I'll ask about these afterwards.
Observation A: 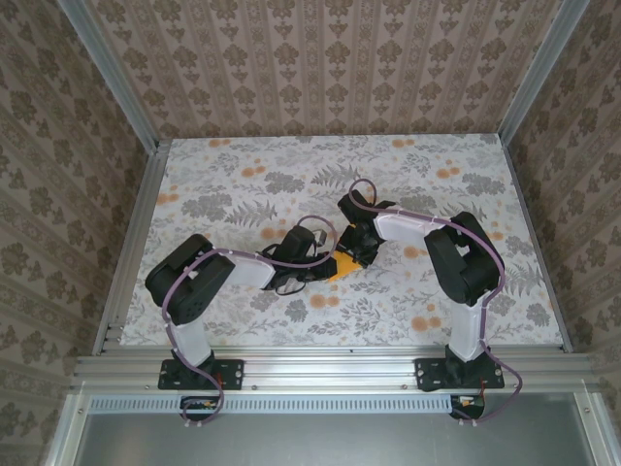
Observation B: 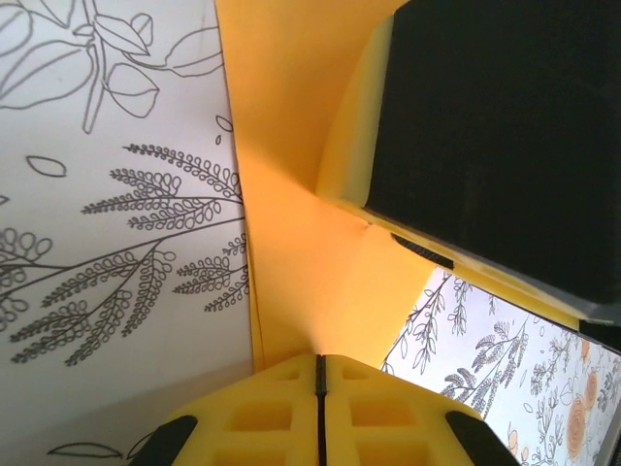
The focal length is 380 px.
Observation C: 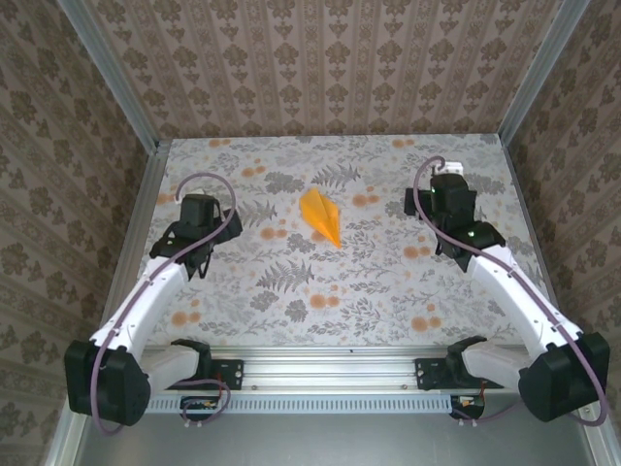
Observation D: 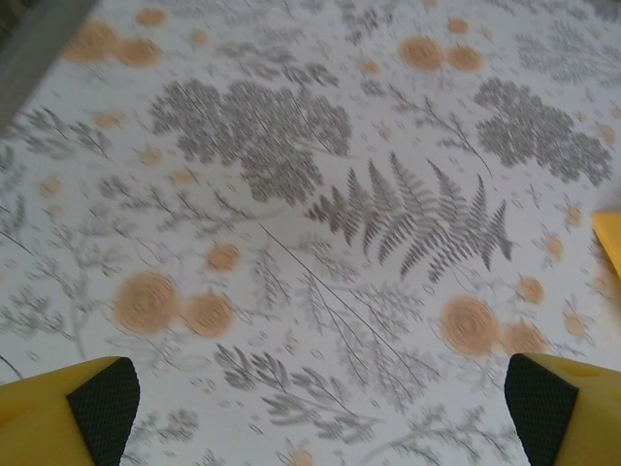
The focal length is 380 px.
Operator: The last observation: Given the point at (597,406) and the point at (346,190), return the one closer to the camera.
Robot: the point at (597,406)
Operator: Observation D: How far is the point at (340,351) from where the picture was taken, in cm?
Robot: 24.5 cm
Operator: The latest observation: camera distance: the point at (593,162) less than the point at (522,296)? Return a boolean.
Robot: false
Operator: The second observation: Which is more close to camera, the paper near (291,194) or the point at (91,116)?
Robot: the point at (91,116)
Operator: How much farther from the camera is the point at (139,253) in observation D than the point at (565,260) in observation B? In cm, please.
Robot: 20.8 cm
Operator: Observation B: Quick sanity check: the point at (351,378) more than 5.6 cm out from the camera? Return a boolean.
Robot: true
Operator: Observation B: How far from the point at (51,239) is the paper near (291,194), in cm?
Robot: 5.1 cm
